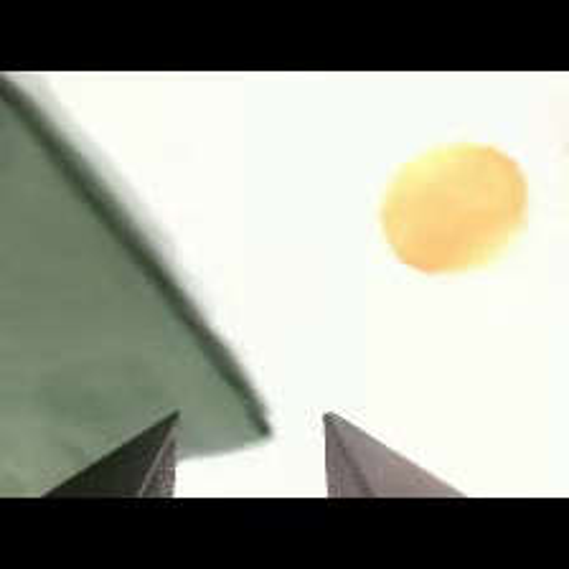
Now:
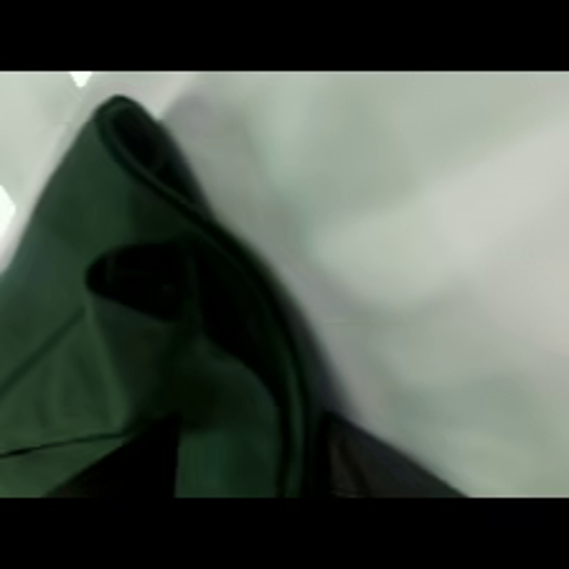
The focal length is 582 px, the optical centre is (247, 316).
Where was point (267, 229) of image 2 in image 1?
out of view
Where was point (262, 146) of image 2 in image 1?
out of view
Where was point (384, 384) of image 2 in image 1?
out of view
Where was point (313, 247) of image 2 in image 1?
out of view
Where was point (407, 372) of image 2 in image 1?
out of view
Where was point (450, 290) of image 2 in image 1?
out of view
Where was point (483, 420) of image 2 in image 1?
out of view
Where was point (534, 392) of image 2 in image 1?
out of view
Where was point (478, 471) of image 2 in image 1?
out of view
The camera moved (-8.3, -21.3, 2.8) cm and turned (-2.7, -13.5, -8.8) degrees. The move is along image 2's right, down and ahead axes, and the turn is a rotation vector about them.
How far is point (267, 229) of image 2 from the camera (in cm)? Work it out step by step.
Same point in image 1: out of view, so can't triangulate
Estimated depth ≈ 16.4 cm
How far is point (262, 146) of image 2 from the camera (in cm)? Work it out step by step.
Same point in image 1: out of view, so can't triangulate
Estimated depth ≈ 15.2 cm
